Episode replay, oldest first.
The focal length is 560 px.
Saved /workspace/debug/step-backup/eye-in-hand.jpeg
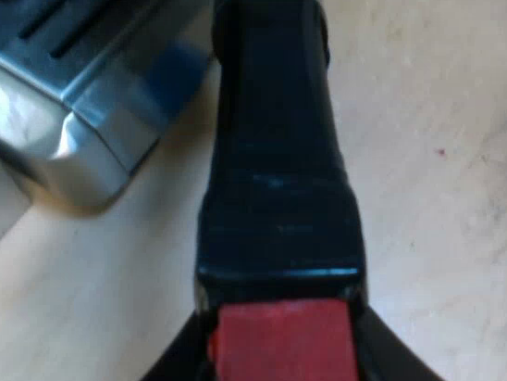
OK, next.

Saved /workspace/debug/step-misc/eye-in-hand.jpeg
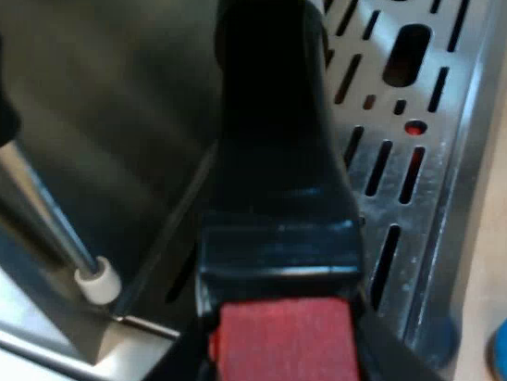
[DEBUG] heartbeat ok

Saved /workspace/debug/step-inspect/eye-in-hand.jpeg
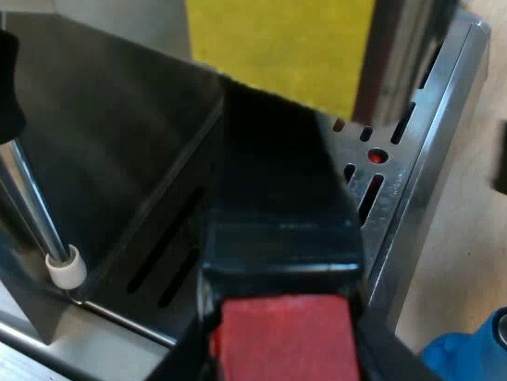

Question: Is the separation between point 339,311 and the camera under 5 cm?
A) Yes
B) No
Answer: B

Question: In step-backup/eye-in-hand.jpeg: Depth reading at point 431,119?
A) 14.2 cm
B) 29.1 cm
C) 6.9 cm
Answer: B

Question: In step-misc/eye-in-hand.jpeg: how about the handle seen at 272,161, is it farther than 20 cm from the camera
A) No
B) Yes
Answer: A

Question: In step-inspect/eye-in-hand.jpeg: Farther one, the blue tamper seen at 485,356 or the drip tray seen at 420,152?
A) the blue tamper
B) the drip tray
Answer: B

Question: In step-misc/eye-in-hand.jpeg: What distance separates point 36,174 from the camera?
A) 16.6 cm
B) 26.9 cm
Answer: A

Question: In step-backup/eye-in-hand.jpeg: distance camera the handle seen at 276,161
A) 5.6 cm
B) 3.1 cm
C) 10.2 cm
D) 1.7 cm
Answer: C

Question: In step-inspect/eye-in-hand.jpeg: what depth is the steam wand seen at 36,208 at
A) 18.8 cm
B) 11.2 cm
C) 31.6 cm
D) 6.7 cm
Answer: A

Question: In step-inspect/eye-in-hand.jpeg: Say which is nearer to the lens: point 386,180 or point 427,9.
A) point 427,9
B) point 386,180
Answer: A

